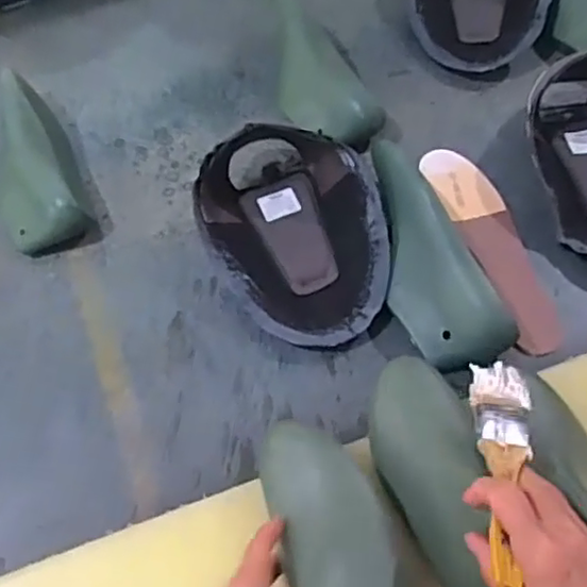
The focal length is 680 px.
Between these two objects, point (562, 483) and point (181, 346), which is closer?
point (562, 483)

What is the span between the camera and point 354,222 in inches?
27.00

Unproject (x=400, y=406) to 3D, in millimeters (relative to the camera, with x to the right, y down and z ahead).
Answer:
(86, 91, 551)

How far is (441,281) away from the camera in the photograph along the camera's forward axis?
0.64m

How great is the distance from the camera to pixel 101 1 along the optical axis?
0.91 m

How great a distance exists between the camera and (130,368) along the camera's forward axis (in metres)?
0.66

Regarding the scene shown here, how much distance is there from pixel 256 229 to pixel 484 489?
379mm

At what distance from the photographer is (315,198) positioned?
71.9 centimetres

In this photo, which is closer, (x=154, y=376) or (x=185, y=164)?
(x=154, y=376)

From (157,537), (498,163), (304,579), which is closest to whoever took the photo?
(304,579)

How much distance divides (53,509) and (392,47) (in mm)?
643

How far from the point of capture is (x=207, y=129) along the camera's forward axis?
79.5 centimetres

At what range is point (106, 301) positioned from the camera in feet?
2.29

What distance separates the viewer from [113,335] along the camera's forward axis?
0.68m

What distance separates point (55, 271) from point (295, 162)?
287 millimetres

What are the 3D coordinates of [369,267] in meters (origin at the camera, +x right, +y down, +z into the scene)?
(0.074, -0.026, 0.668)

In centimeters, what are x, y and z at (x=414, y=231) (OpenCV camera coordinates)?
(11.6, -6.0, 65.5)

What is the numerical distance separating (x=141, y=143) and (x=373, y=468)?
47.3cm

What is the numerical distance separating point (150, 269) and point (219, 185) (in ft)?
0.38

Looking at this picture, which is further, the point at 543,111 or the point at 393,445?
the point at 543,111

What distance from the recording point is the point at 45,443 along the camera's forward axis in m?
0.63

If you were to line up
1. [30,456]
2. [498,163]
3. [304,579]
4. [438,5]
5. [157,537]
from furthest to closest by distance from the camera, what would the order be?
1. [438,5]
2. [498,163]
3. [30,456]
4. [157,537]
5. [304,579]

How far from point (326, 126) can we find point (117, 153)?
248 mm
